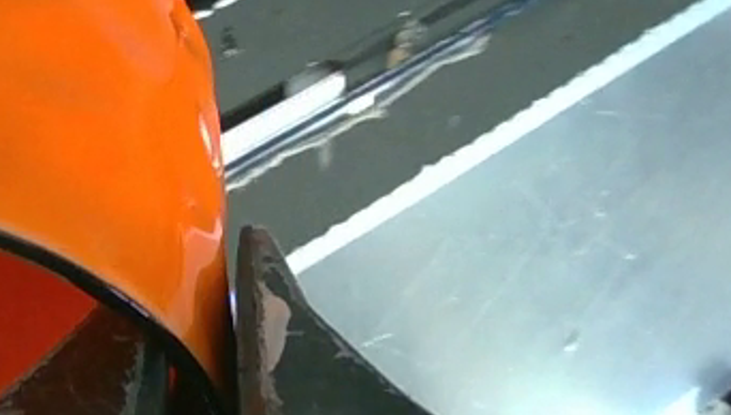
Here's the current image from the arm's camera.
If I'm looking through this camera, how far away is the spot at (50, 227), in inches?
3.4 inches or so.

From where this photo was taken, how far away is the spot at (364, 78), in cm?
Looks like 33.5 centimetres.

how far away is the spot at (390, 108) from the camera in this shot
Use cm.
Roughly 34.9 centimetres from the viewpoint.

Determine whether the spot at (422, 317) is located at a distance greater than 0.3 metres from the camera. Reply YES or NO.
YES

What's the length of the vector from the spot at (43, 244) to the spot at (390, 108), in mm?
approx 270 millimetres

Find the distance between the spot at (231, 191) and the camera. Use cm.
The depth is 31.8 centimetres.

